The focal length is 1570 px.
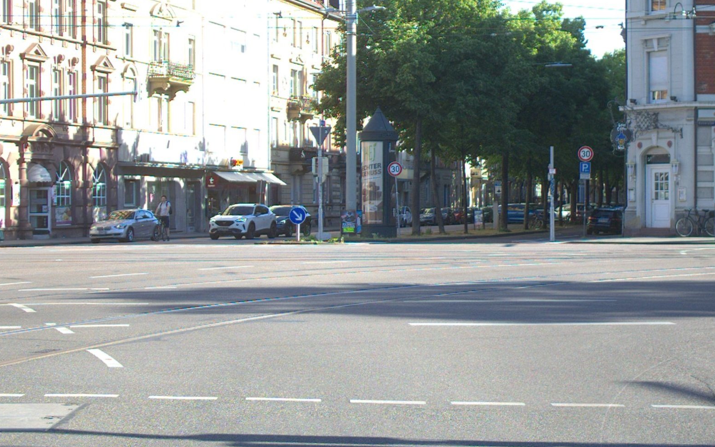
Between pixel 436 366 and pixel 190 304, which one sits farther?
pixel 190 304

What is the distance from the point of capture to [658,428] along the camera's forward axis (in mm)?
9945

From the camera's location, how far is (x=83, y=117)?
72009mm

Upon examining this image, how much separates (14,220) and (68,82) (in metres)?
9.99

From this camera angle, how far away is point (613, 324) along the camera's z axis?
1728 cm

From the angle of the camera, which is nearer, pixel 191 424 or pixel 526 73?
pixel 191 424

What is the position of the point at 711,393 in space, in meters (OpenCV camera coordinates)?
(2.65, 1.27, 11.75)

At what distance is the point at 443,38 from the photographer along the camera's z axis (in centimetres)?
6853

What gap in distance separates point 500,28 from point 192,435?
199 feet

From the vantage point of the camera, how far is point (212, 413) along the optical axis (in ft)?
33.4

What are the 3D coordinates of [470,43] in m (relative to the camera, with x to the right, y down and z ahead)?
(4.91, -7.80, 68.21)

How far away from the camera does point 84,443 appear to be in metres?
8.89

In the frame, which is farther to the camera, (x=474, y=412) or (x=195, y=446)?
(x=474, y=412)

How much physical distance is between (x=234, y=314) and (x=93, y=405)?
7.42 metres

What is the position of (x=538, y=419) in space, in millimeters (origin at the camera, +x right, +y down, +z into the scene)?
(1192, 1287, 10357)

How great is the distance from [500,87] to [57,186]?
791 inches

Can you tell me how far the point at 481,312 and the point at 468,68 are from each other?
50.5 metres

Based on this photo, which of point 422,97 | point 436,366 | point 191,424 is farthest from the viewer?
point 422,97

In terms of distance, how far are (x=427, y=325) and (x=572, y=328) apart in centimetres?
154

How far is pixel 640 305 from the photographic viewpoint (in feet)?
65.6

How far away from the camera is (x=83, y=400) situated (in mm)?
10660

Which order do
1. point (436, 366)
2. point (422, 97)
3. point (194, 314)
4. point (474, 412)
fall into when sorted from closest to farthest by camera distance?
point (474, 412)
point (436, 366)
point (194, 314)
point (422, 97)

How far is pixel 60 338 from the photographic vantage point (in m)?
15.1
